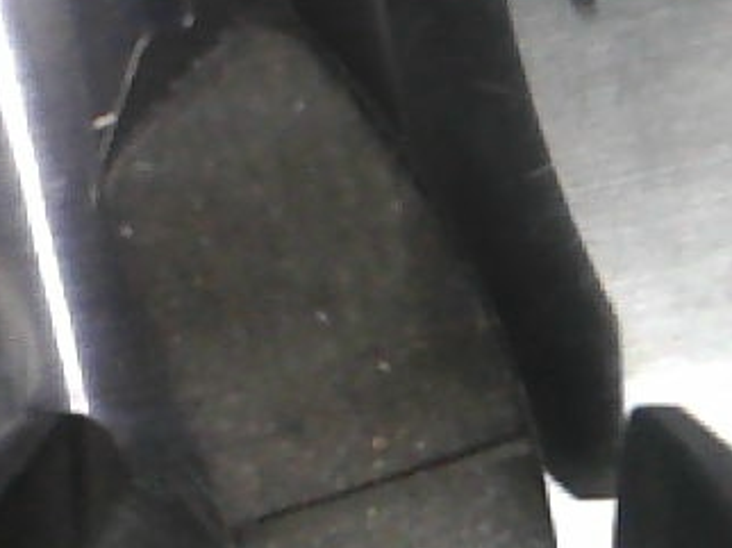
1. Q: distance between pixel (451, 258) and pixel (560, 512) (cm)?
Around 3.8 cm
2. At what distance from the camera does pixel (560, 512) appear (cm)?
Around 13.6 cm
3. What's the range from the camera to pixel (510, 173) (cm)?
Around 12.8 cm
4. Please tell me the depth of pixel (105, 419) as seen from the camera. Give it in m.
Around 0.129 m
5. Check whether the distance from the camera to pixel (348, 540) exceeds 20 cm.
No
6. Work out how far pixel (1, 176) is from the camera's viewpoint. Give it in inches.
Around 4.8 in
